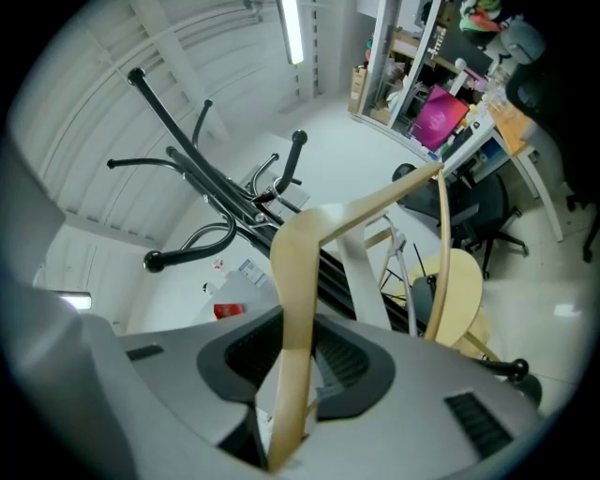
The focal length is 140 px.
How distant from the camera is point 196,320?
52.9 cm

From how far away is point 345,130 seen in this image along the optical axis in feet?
4.77

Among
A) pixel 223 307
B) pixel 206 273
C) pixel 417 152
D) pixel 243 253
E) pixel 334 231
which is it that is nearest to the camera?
pixel 334 231

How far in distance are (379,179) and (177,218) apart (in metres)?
2.21

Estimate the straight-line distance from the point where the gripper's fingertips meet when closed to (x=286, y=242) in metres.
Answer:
0.05

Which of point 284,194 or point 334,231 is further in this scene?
point 284,194

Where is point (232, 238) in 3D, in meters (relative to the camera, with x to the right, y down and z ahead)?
(-0.081, 0.002, 0.159)

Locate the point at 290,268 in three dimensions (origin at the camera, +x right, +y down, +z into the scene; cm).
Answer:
(-0.8, 2.6, 11.4)

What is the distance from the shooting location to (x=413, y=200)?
0.95 meters

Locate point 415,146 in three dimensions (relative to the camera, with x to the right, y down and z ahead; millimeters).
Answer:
(1455, -1142, 1303)

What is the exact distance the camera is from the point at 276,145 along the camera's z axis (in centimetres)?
120.4

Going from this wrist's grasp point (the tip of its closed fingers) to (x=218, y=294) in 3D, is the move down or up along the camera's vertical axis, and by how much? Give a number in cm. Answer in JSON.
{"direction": "down", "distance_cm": 21.4}

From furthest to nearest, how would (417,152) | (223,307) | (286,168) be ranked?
(417,152)
(223,307)
(286,168)

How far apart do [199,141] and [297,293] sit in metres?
1.89

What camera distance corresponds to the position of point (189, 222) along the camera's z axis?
1.29 metres

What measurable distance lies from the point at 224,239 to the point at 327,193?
3.350 ft

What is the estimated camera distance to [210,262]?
1.14 metres

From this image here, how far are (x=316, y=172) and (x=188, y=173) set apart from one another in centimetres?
105.7

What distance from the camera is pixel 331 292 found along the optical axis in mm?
155

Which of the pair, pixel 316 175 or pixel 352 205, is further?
pixel 316 175

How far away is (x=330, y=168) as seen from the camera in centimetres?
112.3

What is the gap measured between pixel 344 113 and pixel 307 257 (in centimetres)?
237.7

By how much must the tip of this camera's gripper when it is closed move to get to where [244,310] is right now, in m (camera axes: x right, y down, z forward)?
(-0.237, 0.267, 0.444)

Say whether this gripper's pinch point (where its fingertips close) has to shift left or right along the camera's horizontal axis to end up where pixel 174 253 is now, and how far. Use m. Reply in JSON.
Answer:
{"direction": "left", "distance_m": 0.115}

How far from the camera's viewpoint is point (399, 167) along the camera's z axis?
1.03m

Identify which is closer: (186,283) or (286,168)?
(286,168)

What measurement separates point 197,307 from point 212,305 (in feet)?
2.71
